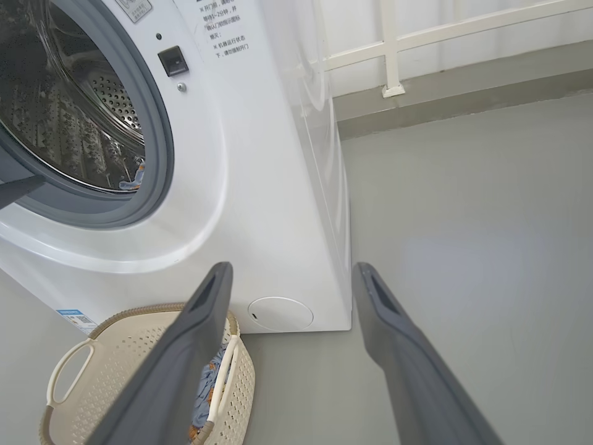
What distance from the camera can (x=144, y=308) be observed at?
506 millimetres

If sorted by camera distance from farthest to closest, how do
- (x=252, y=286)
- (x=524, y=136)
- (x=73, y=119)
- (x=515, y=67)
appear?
(x=515, y=67) > (x=524, y=136) > (x=73, y=119) > (x=252, y=286)

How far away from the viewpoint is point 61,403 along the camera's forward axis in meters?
0.411

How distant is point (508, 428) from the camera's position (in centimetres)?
36.7

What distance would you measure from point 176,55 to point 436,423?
301 millimetres

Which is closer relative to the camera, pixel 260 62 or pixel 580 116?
pixel 260 62

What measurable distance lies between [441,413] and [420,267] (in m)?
0.560

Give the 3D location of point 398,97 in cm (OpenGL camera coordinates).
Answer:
(32.6, 39.8, -99.1)

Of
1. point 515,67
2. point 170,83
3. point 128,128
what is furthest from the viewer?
point 515,67

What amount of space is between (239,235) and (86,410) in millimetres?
369

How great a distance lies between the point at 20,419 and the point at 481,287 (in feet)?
2.918

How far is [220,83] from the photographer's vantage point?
0.256 m

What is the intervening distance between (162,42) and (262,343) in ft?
1.542

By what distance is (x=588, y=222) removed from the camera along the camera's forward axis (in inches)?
21.69

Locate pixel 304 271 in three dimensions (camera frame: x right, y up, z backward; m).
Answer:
(0.010, -0.065, -0.406)

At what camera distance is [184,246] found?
0.420 m

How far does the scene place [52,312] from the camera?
29.68 inches

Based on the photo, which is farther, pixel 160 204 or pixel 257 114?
pixel 160 204

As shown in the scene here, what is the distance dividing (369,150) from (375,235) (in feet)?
1.232

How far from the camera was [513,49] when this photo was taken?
1.005 m

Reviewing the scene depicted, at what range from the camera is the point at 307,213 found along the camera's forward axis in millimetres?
340

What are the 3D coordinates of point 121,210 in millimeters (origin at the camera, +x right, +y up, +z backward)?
(-231, 16, -393)

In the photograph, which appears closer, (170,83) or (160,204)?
(170,83)
